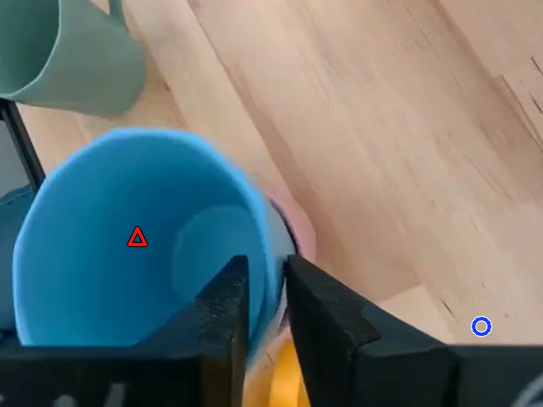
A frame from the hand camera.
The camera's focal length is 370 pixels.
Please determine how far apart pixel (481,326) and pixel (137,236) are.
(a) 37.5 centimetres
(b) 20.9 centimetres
(b) 20.9 centimetres

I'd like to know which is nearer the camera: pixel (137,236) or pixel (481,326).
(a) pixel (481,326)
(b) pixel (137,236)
(b) pixel (137,236)

